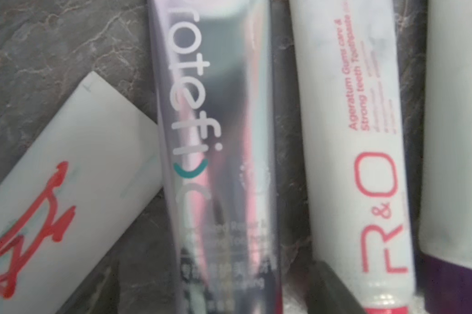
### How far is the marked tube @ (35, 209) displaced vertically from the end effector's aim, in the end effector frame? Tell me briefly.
Looks like 0.015 m up.

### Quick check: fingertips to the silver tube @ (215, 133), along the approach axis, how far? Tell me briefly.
0.027 m ahead.

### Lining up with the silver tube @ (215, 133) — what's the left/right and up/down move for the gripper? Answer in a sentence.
You'd go 0.002 m to the right and 0.037 m up.

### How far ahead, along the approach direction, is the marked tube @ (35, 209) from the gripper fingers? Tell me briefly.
0.017 m in the pointing direction.

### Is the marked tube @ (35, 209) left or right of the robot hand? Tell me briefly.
From what I can see, left.

